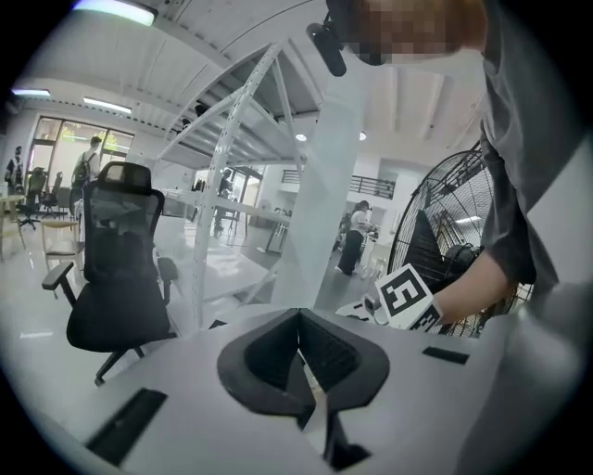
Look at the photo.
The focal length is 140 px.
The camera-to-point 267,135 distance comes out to 65.9 cm.
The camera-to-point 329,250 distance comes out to 77.0 cm.
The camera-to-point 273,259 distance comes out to 236.7 cm.
